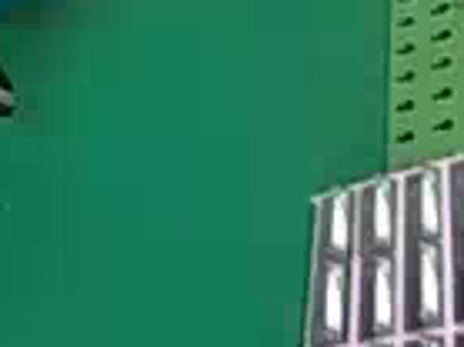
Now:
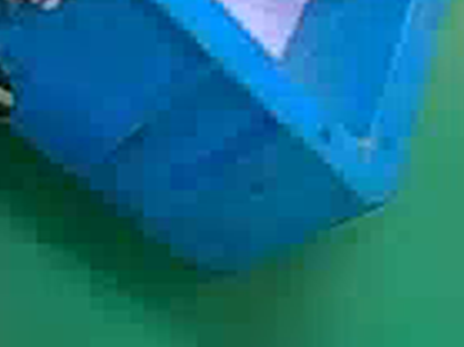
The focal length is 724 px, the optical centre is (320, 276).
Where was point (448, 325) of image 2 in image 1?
[173, 100]
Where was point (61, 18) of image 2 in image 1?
out of view
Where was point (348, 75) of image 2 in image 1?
out of view
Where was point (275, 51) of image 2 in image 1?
out of view
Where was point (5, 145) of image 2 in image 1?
out of view
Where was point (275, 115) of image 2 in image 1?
out of view
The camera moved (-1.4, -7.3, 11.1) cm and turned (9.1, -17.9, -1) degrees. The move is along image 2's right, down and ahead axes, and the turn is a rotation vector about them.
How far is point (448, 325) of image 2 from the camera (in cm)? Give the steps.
Same point in image 1: (173, 100)
Lens distortion: small
Corrected for the turn = (173, 100) rotated by (-9.1, 17.9, 1) degrees = (405, 220)
Shift in y = 220 - 325 = -105 px
Pixels from centre = 220 - 276 = -56 px
Depth = (focal length × move down - pixels from centre × move ahead) / shift = (724 × (-7.3) - (-56) × 11.1) / (-105) = (-5285.2 - (-621.6)) / (-105) = -4663.6 / (-105) = 44.4 cm
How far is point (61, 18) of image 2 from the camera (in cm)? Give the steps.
Same point in image 1: out of view, so can't triangulate
Depth by eye ≈ 22.5 cm
